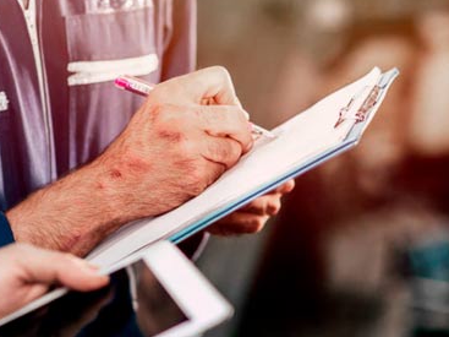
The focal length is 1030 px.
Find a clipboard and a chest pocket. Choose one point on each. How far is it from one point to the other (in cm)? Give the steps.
Clipboard: pixel (209, 210), depth ≈ 78.8 cm
Chest pocket: pixel (105, 44), depth ≈ 92.5 cm
Gap in the image plane ≈ 16.8 cm
Depth gap = 92.5 - 78.8 = 13.7 cm
Straight-line distance = sqrt(gap in the image plane^2 + depth gap^2) = sqrt(16.8^2 + 13.7^2) = 21.7 cm
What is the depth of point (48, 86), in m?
0.907
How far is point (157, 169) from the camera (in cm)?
88.1
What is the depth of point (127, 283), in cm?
80.2
